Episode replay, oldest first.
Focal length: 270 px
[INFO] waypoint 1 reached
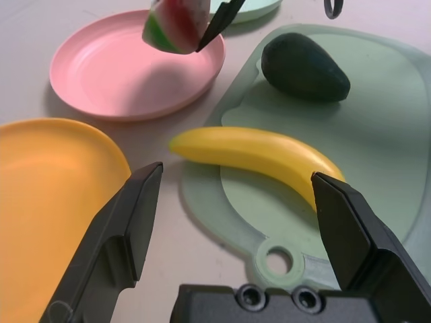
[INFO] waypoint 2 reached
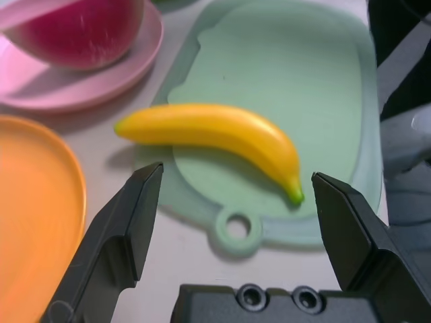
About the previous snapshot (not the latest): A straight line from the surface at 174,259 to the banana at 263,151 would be 10 cm long.
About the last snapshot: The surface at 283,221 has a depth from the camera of 20 cm.
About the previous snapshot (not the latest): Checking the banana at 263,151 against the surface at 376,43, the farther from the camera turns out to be the surface at 376,43.
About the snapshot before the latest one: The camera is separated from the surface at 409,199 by 21 cm.
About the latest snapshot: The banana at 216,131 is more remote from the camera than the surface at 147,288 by 3 cm.
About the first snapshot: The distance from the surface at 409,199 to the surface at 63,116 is 34 cm.
